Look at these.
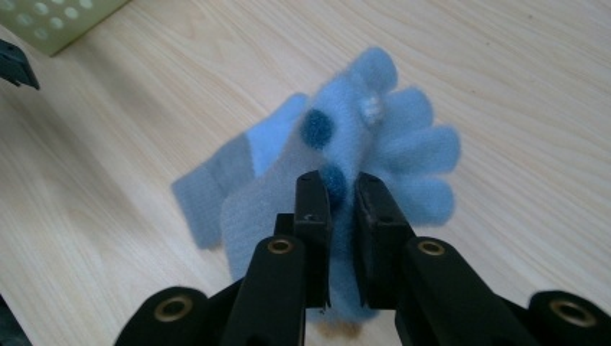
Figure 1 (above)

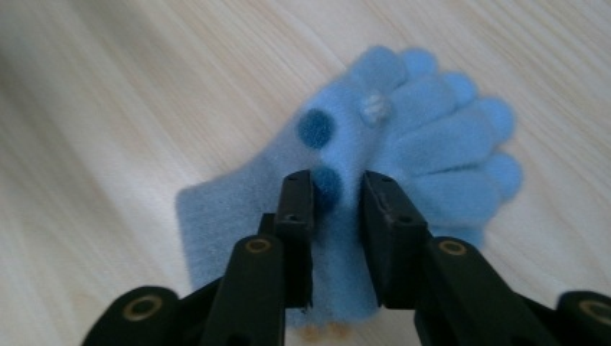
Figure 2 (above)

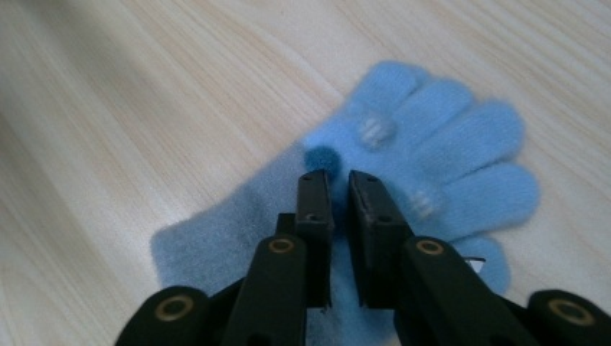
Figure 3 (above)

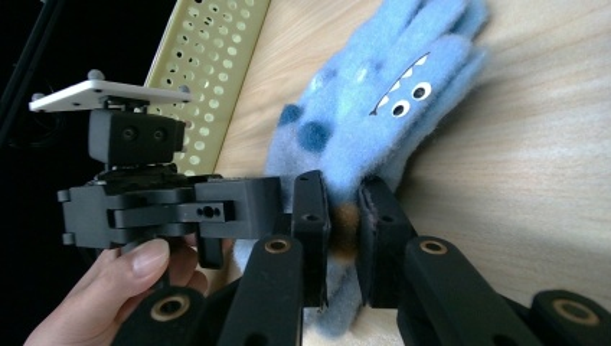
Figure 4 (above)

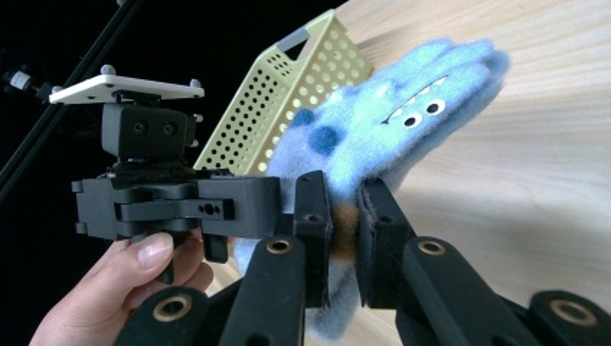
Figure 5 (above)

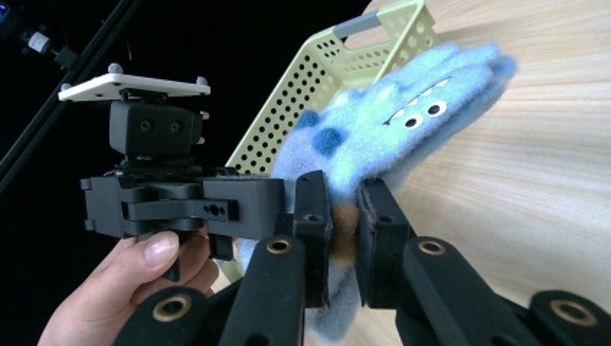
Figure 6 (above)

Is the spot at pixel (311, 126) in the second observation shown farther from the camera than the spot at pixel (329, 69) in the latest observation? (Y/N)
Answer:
N
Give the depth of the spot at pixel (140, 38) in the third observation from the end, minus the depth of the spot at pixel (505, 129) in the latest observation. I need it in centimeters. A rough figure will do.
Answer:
71 centimetres
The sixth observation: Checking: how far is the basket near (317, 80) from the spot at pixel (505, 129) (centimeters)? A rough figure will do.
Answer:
~27 centimetres
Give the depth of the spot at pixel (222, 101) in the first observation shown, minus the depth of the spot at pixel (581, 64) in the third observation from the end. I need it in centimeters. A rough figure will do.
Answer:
18 centimetres
